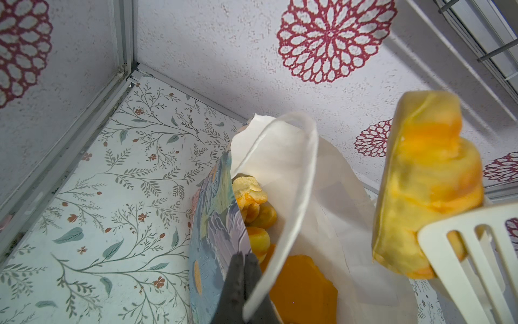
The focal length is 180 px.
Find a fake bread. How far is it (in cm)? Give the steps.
Location: (425, 182)
Edges: (417, 278), (449, 92)
Size in pixels = sqrt((449 - 417)^2 + (278 - 92)^2) = 189 px
True size: about 10.7 cm
Depth = focal length * true size / size in pixels = 180 * 10.7 / 189 = 10.2 cm
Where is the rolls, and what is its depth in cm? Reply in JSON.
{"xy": [252, 202], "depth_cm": 27.8}
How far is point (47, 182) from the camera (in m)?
0.308
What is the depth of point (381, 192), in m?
0.121
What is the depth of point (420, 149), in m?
0.104
